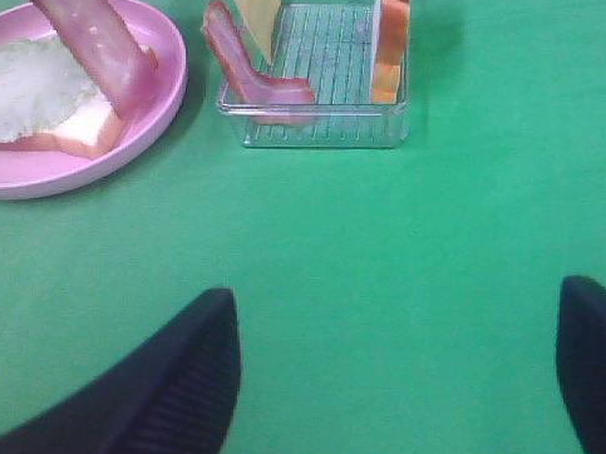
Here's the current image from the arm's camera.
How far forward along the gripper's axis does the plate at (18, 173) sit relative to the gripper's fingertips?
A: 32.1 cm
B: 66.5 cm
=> A
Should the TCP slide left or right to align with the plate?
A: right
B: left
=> B
